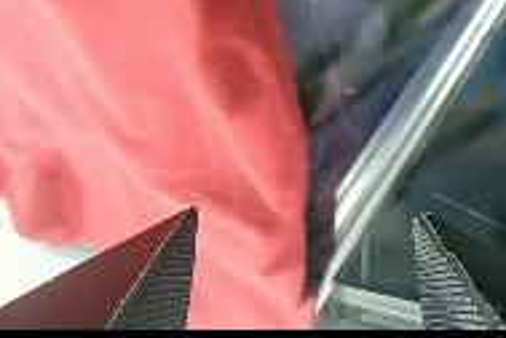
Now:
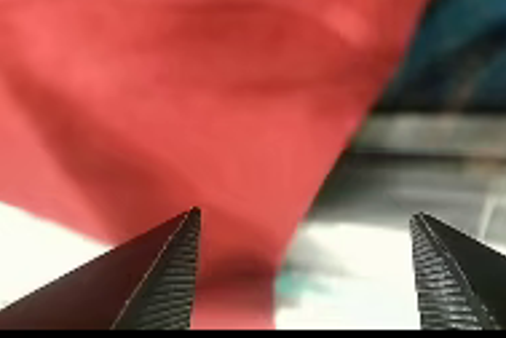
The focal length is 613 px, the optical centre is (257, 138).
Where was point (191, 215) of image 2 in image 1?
on the gripper
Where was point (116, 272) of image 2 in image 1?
on the gripper
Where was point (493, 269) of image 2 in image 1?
on the gripper
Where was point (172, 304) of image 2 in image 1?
on the gripper
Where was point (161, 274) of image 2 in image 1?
on the gripper
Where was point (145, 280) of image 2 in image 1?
on the gripper
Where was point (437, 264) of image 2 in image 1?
on the gripper
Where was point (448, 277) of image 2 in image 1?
on the gripper
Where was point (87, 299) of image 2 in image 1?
on the gripper
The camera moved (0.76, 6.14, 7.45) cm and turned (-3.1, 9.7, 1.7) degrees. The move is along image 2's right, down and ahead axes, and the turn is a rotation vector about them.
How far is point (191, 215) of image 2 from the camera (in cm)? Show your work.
Match in image 1: it moves with the camera, so can't triangulate
Estimated depth ~ 16.1 cm
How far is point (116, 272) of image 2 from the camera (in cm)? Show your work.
Match in image 1: it moves with the camera, so can't triangulate
Estimated depth ~ 12.1 cm
